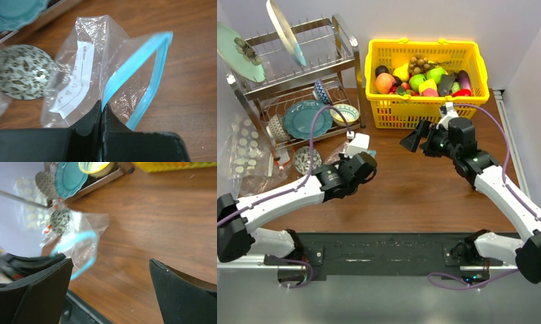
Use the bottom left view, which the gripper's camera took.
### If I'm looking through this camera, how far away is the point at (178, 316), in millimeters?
85

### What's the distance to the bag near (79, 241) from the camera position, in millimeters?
296

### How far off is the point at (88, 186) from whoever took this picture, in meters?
0.446

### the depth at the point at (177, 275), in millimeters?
93

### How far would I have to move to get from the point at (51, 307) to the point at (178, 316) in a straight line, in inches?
3.5

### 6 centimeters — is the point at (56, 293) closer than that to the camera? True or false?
false

